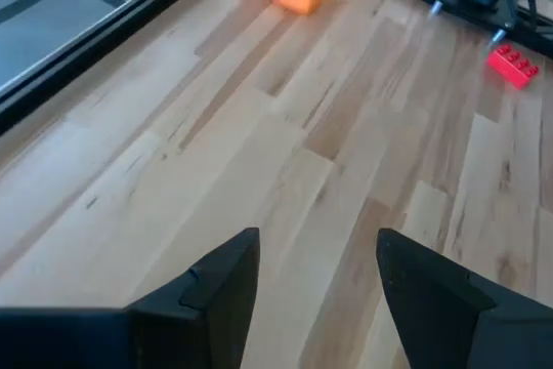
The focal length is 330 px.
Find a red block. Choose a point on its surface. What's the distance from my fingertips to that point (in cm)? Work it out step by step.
Where the fingertips would meet: pixel (324, 245), depth ~ 11.0 cm
Red block: pixel (513, 67), depth ~ 45.8 cm
Forward = object depth - fingertip depth = 45.8 - 11.0 = 34.8 cm
Right of the fingertips ~ 29.6 cm
Down from the fingertips ~ -18.7 cm
Total distance = sqrt(forward**2 + right**2 + down**2) = sqrt(34.8**2 + 29.6**2 + (-18.7)**2) = 49.4 cm
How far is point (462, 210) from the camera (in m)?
0.342
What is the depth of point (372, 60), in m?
0.435
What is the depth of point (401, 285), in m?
0.088
